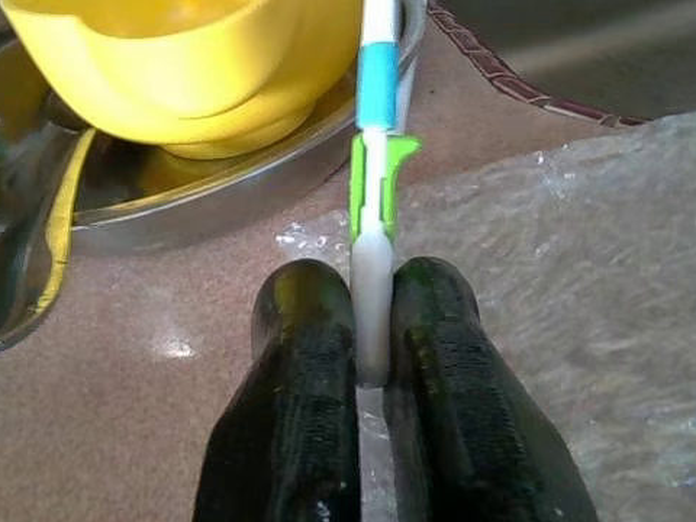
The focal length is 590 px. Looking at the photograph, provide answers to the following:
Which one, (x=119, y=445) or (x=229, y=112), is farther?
(x=229, y=112)

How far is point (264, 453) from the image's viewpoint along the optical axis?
59 mm

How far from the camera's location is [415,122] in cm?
18.1

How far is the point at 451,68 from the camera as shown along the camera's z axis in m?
0.200

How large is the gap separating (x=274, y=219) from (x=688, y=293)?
10.0cm

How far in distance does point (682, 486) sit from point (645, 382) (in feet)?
0.057

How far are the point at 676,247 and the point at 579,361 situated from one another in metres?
0.032

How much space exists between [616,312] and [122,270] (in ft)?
0.411

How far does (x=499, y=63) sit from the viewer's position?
20.4 cm

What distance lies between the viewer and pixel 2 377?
14.4cm

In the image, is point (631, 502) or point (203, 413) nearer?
point (631, 502)

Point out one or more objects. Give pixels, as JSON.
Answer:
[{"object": "brush", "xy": [376, 81]}]

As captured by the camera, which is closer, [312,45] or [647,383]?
[647,383]

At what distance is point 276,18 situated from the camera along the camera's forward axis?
0.125 m

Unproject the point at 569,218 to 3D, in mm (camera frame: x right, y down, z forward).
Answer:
(47, -9, 124)

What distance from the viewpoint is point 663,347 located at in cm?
10.2

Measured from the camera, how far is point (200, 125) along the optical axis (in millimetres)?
147

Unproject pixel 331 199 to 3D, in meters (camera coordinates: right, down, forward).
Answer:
(-0.005, -0.017, 0.160)
